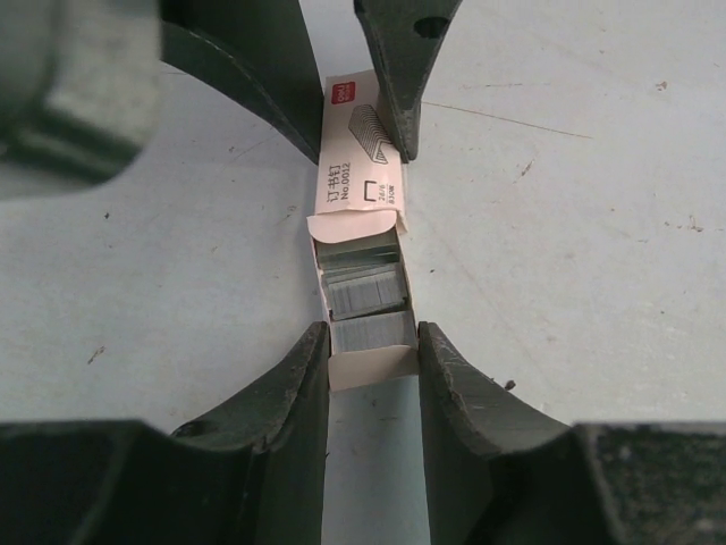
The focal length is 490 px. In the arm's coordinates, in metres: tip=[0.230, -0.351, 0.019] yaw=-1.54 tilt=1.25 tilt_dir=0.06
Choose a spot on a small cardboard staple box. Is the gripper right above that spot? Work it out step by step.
Small cardboard staple box: pixel (360, 184)
Where the gripper would land: (376, 332)
Gap right in the image ≈ -0.004 m
Gap up in the image ≈ 0.045 m
Image right, in the arm's axes = (cos(yaw), sin(yaw)) = (cos(-1.54), sin(-1.54)) = (0.031, -1.000)
Image up, in the arm's axes = (-sin(yaw), cos(yaw)) = (1.000, 0.031)
Move = gap right * image right + gap up * image up = -0.004 * (0.031, -1.000) + 0.045 * (1.000, 0.031) = (0.045, 0.005) m
New position = tip + move = (0.230, -0.351) + (0.045, 0.005) = (0.275, -0.346) m
Length of the move = sqrt(0.045^2 + 0.005^2) = 0.045 m
Lined up (within 0.02 m)? 0.045 >= 0.02, so no
